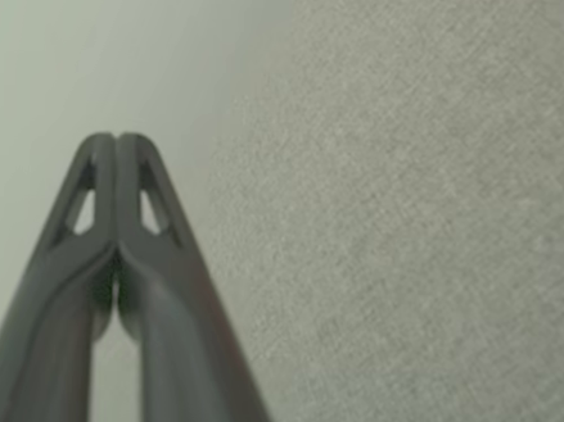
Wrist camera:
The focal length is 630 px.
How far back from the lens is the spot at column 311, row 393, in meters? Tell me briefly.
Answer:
The distance between the lens and the spot at column 311, row 393 is 0.263 meters.
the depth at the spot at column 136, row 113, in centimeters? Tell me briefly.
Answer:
The range from the camera to the spot at column 136, row 113 is 79.8 centimeters.
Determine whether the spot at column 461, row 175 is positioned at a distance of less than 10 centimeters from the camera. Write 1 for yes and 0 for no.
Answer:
0
